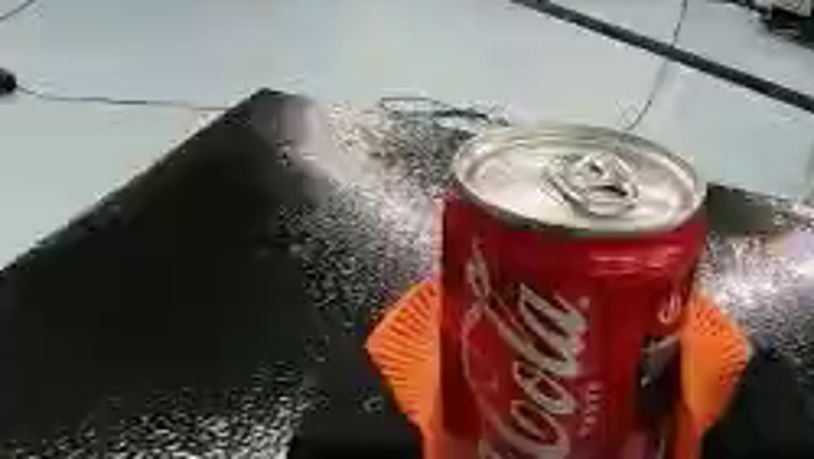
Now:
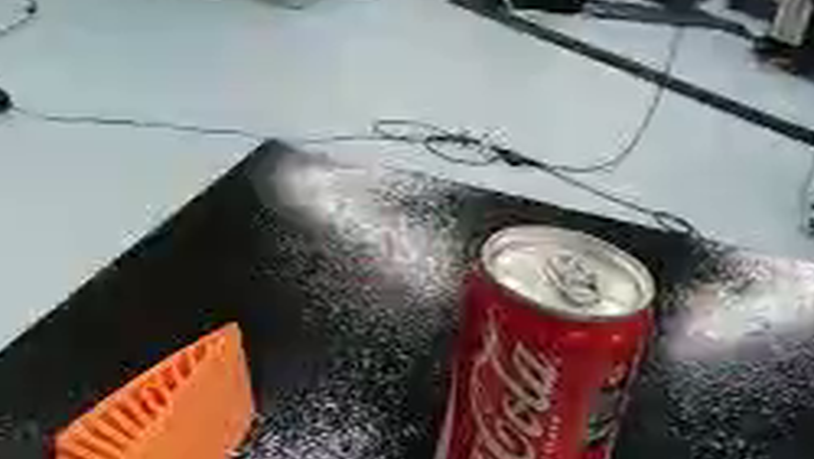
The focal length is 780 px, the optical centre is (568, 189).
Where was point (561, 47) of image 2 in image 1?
[567, 21]
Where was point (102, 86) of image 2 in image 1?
[107, 66]
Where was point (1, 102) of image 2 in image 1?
[7, 83]
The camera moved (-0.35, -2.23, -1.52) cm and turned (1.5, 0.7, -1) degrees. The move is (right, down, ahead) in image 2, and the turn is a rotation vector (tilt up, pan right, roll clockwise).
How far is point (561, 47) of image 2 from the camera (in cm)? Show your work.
In image 1: (567, 21)
Lens distortion: small
With the camera's turn undone = (567, 21) rotated by (-1.5, -0.7, 1) degrees = (560, 42)
Shift in y = 42 − 47 = -5 px, too small to triangulate
Estimated depth ≈ 491.6 cm
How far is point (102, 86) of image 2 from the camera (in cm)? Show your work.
In image 1: (107, 66)
Lens distortion: small
With the camera's turn undone = (107, 66) rotated by (-1.5, -0.7, 1) degrees = (98, 78)
Shift in y = 78 − 86 = -8 px, too small to triangulate
Estimated depth ≈ 261.4 cm
